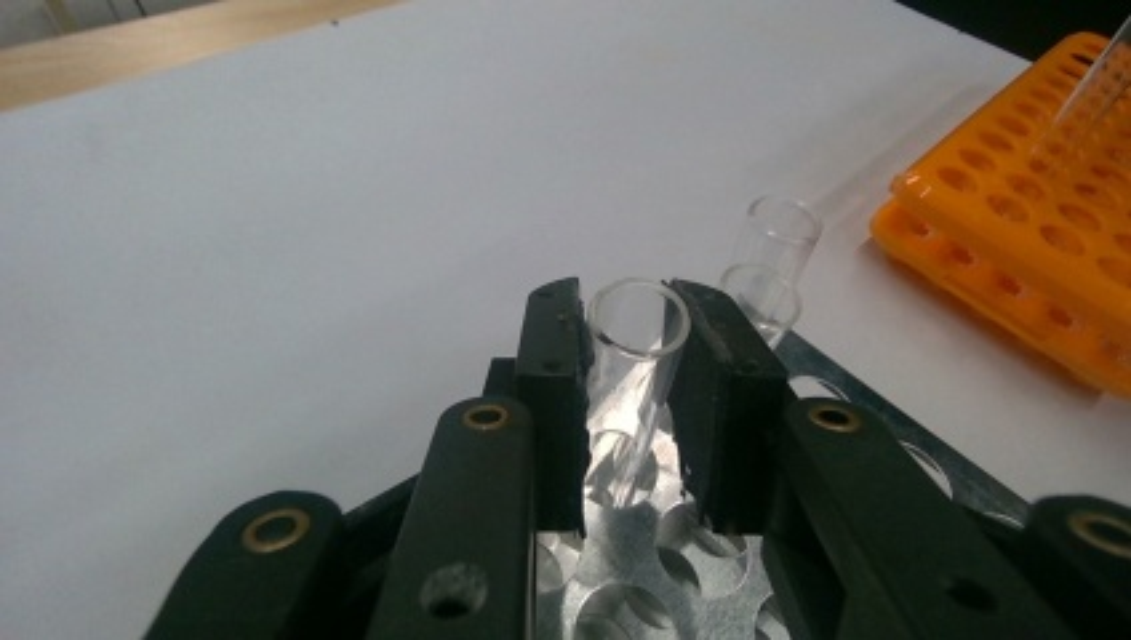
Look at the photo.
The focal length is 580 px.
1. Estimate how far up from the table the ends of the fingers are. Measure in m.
Approximately 0.095 m
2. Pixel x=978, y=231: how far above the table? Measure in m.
Approximately 0.043 m
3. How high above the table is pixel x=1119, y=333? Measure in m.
Approximately 0.037 m
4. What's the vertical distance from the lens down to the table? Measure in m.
Approximately 0.187 m
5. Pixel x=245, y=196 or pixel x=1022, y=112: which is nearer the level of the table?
Pixel x=245, y=196
